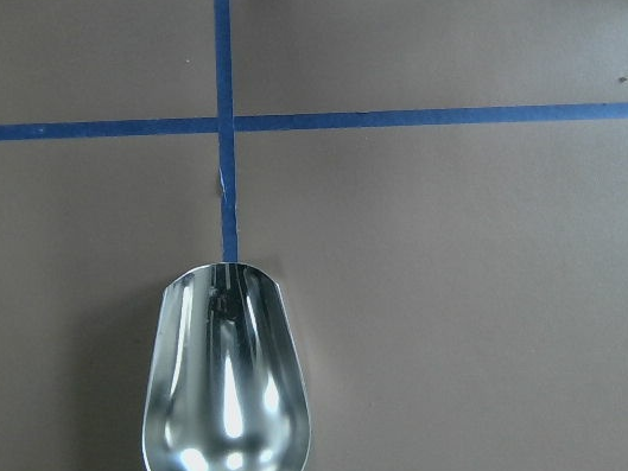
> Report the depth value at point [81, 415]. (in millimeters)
357 mm
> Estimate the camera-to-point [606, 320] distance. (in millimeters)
363 mm
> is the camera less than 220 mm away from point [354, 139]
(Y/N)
N
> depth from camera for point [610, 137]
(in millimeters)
359 mm
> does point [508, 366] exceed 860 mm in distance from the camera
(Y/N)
N
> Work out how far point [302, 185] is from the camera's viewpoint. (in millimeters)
356 mm
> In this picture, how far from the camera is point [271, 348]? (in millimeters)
340 mm
